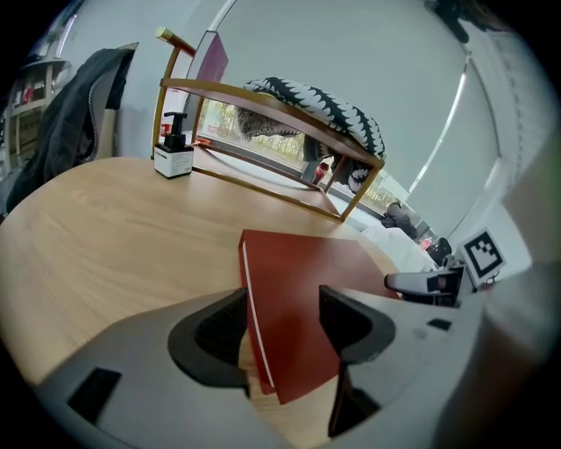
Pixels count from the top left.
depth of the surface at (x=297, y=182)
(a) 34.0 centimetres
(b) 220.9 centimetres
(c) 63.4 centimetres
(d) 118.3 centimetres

c

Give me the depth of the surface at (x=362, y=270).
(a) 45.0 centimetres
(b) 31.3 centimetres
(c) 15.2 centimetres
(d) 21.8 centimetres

c

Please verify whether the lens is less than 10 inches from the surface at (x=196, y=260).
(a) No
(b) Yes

b

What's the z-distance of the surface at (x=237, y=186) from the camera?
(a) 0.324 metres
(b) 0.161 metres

a

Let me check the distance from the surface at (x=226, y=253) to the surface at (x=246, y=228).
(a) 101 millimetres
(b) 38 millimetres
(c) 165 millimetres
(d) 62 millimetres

d

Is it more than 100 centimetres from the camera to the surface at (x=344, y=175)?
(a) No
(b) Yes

a

